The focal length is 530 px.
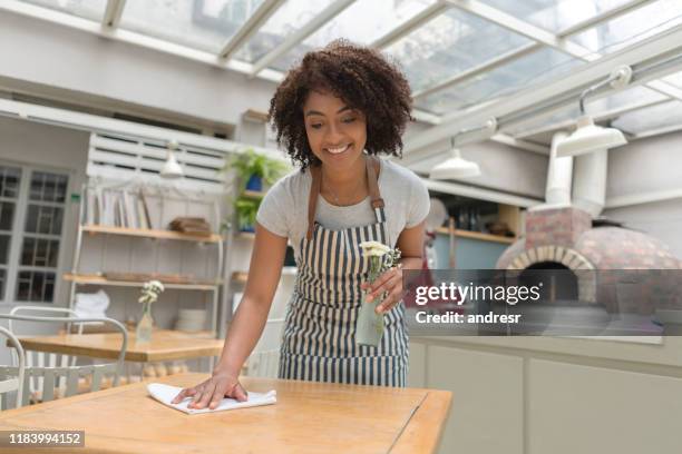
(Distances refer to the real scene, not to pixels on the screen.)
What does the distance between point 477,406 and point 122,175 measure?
3818 millimetres

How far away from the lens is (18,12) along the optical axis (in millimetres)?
4164

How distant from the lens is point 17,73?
4.22 m

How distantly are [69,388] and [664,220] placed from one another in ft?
18.5

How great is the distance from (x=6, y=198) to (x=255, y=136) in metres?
2.46

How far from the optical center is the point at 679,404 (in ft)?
5.24

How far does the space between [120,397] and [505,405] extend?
148cm

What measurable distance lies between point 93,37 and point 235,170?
1658mm

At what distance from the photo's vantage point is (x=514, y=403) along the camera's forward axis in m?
2.00

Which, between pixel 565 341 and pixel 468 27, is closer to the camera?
pixel 565 341

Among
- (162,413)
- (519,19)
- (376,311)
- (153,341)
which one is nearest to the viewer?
(162,413)

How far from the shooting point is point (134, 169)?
16.0 feet

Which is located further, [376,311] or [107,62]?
[107,62]

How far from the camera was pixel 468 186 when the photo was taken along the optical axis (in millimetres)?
6820

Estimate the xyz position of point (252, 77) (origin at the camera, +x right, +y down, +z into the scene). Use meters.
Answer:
(-0.87, -1.48, 5.27)

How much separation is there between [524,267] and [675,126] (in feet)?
6.86

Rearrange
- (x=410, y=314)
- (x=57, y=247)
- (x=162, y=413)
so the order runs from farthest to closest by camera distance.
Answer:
(x=57, y=247) → (x=410, y=314) → (x=162, y=413)

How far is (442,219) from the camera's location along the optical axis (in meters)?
6.71

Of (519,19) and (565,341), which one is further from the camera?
(519,19)

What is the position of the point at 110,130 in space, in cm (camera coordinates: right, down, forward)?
(-200, -84, 464)

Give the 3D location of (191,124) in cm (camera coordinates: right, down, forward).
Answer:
(-148, -102, 527)

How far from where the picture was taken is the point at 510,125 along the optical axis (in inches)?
183

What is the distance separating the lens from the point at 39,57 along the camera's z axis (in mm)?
4312
